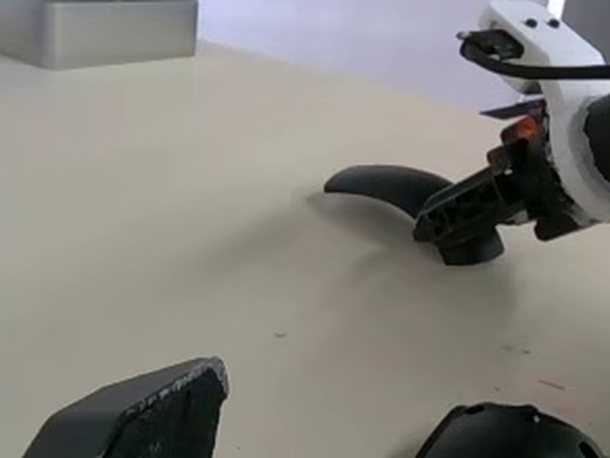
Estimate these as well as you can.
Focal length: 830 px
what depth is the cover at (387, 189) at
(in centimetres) approximately 45.6 centimetres
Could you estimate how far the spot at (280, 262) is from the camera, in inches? approximately 16.0 inches
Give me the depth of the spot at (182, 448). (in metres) approximately 0.087 metres
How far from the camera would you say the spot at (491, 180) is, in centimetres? approximately 39.3 centimetres
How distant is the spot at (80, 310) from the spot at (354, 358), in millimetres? approximately 110 millimetres
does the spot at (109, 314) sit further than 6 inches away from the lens yes
